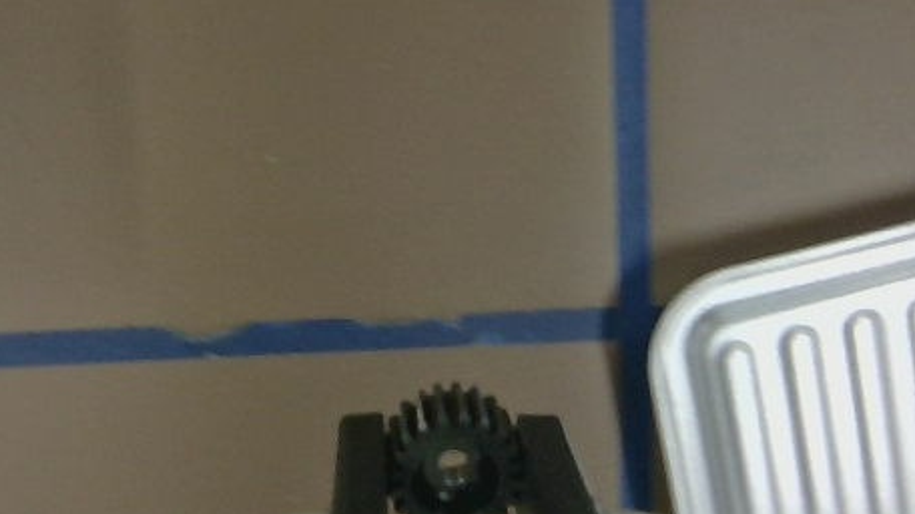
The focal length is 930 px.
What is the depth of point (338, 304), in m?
0.27
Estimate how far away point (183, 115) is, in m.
0.26
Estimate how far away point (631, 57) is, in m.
0.26
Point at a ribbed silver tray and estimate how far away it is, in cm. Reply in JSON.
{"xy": [839, 380], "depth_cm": 28.2}
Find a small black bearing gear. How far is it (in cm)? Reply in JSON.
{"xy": [450, 440], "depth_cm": 14.0}
